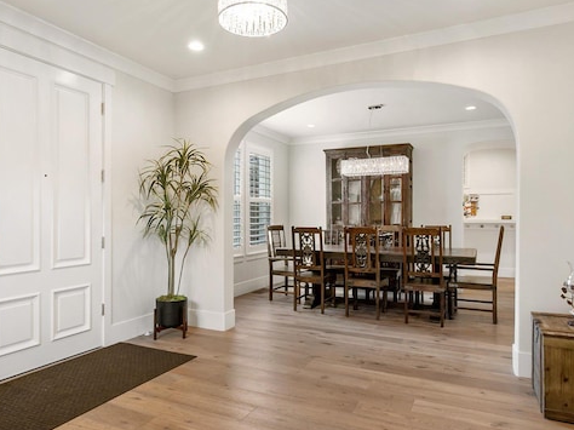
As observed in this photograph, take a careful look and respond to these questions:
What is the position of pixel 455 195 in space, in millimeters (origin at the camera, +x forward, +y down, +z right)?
(6869, -332, 2901)

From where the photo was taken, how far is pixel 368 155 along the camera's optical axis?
278 inches

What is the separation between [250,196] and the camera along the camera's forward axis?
669 cm

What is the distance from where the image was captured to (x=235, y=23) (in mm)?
2206

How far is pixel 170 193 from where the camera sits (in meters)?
4.25

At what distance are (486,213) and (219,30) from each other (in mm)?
6777

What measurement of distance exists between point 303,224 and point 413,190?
2181 mm

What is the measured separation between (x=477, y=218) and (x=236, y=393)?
6869mm

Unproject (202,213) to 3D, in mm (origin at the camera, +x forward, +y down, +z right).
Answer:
(4252, -12, -915)

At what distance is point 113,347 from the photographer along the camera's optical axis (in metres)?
3.66

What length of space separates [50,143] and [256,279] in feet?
13.8

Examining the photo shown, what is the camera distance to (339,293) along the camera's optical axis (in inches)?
252

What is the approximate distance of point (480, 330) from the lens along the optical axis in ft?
14.1

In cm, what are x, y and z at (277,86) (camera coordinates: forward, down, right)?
(393, -127, -9)

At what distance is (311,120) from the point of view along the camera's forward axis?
647 cm

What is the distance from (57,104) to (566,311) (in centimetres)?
428

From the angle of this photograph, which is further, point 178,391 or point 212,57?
point 212,57

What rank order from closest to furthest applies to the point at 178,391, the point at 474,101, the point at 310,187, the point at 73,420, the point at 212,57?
the point at 73,420 → the point at 178,391 → the point at 212,57 → the point at 474,101 → the point at 310,187

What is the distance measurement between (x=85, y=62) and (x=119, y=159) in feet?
2.93

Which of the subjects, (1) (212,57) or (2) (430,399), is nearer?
(2) (430,399)

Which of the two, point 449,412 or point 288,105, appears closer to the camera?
point 449,412

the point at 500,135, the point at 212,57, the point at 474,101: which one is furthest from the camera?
the point at 500,135

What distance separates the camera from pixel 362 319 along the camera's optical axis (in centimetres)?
476
